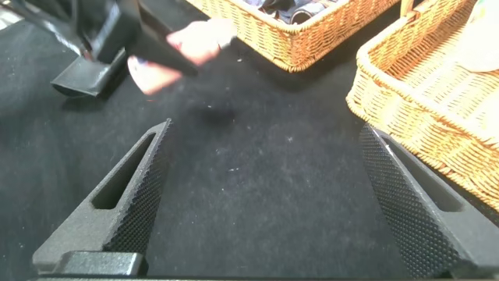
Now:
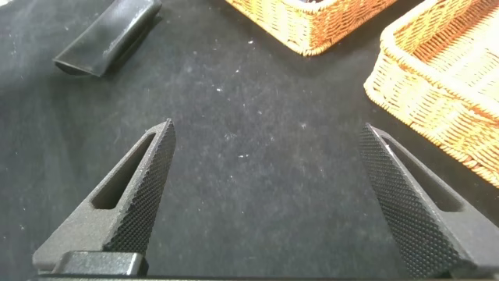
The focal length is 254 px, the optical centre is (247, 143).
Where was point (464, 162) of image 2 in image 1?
[439, 169]
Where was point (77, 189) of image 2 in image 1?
[75, 206]
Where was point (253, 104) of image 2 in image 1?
[242, 119]
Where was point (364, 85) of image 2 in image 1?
[346, 98]
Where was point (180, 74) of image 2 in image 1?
[173, 93]
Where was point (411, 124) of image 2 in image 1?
[390, 134]
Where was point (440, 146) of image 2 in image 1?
[417, 154]
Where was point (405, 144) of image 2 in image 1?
hidden
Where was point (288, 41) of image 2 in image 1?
[274, 59]
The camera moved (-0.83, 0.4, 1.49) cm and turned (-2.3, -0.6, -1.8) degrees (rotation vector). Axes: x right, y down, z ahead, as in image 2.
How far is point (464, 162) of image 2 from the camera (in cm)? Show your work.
Match in image 1: (439, 169)
Lens distortion: small
Corrected for the turn = (439, 169) rotated by (2.3, 0.6, 1.8) degrees = (442, 165)
Shift in x = 442 − 464 = -22 px
Pixels from centre = 442 − 247 = 195 px
Depth = (focal length × move right − pixels from centre × move ahead) ÷ shift = (254 × (-0.83) − 195 × 1.49) ÷ (-22) = (-210.82 − 290.55) ÷ (-22) = -501.37 ÷ (-22) = 22.8 cm
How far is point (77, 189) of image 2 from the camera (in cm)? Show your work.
Match in image 1: (75, 206)
Lens distortion: small
Corrected for the turn = (75, 206) rotated by (2.3, 0.6, 1.8) degrees = (79, 190)
Shift in x = 79 − 77 = 2 px, too small to triangulate
Estimated depth ≈ 27.9 cm
